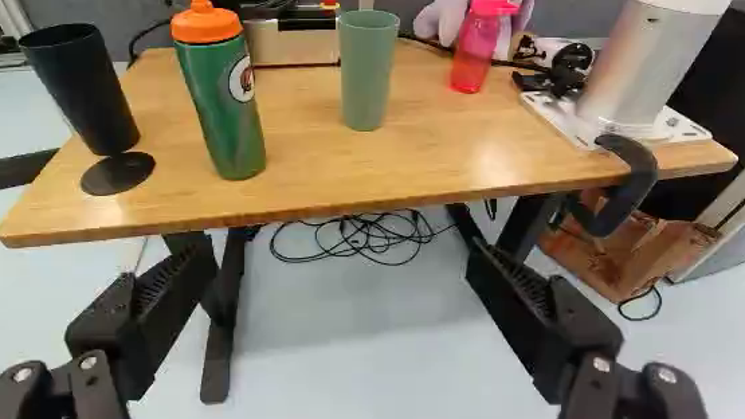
1. For the slowest grab of the orange lid, should the gripper parked at the right or left edge of the picture be used?
(A) right (B) left
(A)
2. Shifting my gaze from the orange lid to the pink bottle at [481, 27] in this shot, do my eyes move left or right?
(A) right (B) left
(A)
3. Seen from the camera, which direction should I sweep my arm to get from the green cup at [367, 31] over to the pink bottle at [481, 27]: right or left?
(A) left (B) right
(B)
4. Which would a lidar pulse from the camera bounce back from sooner: the orange lid or the pink bottle at [481, 27]?
(A) the pink bottle (B) the orange lid
(B)
5. First claim: the black cup at [69, 58] is closer to the camera than the pink bottle at [481, 27]. Second claim: the pink bottle at [481, 27] is closer to the camera than the black cup at [69, 58]. Which should be rejected, the second claim or the first claim?
(A) the first claim (B) the second claim
(B)
